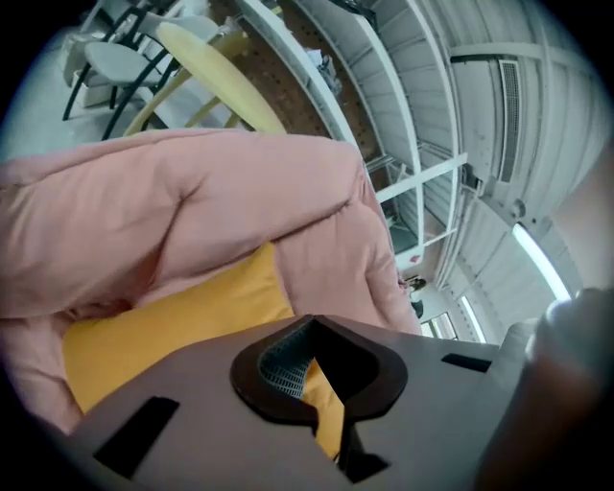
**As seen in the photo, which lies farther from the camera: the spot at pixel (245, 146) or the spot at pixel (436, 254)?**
the spot at pixel (436, 254)

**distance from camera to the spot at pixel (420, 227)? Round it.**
136 cm

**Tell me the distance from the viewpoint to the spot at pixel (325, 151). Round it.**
21 cm

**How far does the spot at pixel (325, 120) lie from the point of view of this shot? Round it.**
105 cm

